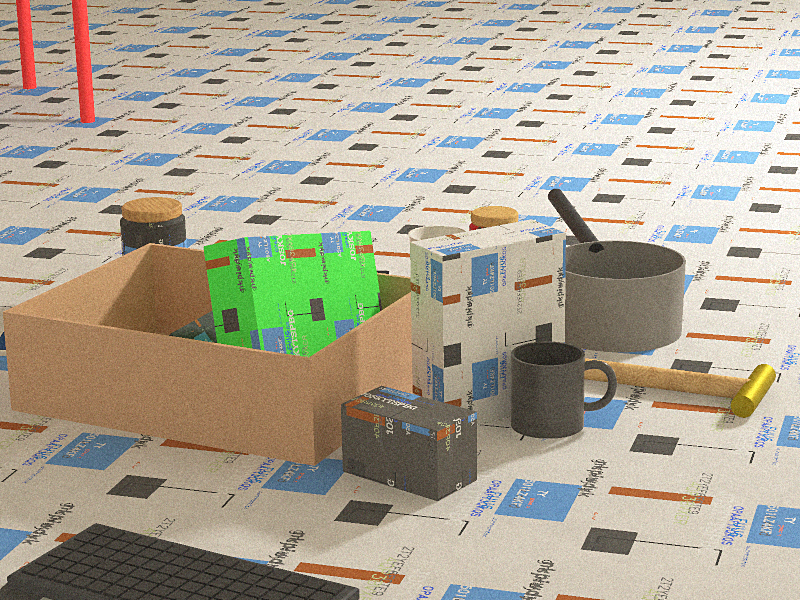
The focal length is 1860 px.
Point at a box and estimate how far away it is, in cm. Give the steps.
Location: (409, 442)
Edge pixels: (341, 424), (476, 461)
Apparent size = sqrt((476 - 341)^2 + (461 - 424)^2) = 140 px
Actual size: about 14.6 cm
Distance = focal length * actual size / apparent size = 1860 * 14.6 / 140 = 194.0 cm
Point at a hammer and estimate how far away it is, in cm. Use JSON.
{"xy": [695, 383], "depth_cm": 214.4}
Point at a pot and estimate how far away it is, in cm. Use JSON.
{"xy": [619, 302], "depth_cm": 227.7}
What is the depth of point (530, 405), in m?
2.033
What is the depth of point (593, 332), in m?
2.299
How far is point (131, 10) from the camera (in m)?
4.872
